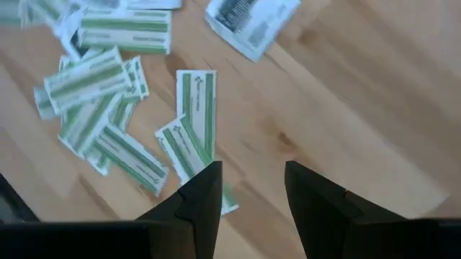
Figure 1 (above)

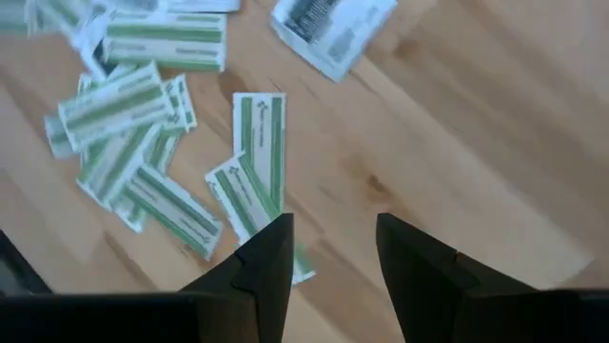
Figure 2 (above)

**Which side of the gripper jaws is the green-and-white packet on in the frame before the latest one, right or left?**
left

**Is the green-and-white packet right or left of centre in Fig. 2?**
left

